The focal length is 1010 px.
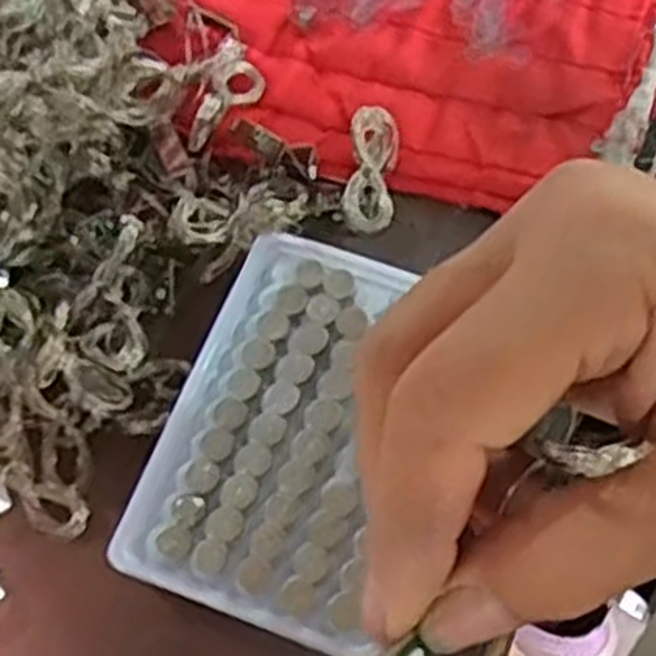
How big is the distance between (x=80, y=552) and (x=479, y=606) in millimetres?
216

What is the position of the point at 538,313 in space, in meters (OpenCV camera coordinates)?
(0.035, -0.002, 0.164)

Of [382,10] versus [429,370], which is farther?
[382,10]

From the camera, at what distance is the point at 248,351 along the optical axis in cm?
35.3

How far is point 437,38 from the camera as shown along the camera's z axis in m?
0.419

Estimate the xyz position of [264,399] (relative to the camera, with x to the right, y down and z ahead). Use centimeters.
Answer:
(-2.2, 2.5, 34.9)

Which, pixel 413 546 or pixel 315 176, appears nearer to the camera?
pixel 413 546

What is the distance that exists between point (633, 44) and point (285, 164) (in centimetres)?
15.0

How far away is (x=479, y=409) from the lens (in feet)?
0.537

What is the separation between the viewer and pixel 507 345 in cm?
16.4

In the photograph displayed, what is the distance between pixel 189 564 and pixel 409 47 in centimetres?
22.4

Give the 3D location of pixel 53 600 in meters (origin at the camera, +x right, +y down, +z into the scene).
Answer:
(-0.094, 0.094, 0.353)

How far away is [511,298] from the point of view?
168 mm

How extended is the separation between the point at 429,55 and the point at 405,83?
1.6 cm

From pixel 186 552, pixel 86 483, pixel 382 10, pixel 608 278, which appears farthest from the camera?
pixel 382 10

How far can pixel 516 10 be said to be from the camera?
41.8 centimetres

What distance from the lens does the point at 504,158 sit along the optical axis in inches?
15.32

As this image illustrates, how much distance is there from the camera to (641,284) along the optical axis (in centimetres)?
16.5

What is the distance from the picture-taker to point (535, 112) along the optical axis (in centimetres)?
40.0

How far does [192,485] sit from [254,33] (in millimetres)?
195

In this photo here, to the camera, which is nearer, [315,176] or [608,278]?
[608,278]

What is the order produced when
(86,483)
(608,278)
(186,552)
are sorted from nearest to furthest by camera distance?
(608,278) → (186,552) → (86,483)

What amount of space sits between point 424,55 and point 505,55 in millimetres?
33
